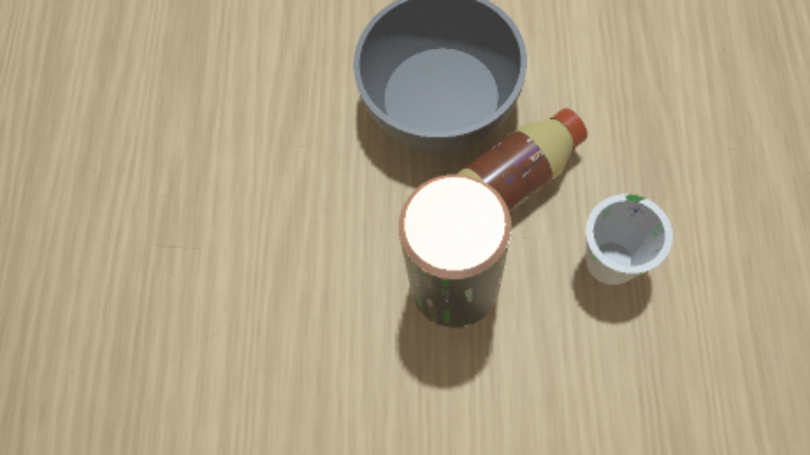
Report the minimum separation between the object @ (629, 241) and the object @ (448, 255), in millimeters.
Around 57 mm.
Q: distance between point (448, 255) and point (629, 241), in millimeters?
Around 178 mm.
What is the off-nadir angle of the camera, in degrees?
Around 23 deg.
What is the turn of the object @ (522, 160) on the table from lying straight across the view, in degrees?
Around 38 deg.
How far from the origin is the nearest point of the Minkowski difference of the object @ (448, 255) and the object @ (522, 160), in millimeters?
Around 10 mm.
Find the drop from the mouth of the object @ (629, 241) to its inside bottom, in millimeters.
Around 54 mm.
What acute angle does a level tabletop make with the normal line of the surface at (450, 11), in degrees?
Around 11 deg.
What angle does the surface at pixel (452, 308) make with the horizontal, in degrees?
Around 90 deg.
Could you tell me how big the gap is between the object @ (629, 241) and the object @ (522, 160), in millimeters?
Around 48 mm.
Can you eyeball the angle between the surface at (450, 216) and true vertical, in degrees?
Around 90 deg.
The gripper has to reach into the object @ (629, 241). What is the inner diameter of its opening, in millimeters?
Around 47 mm.
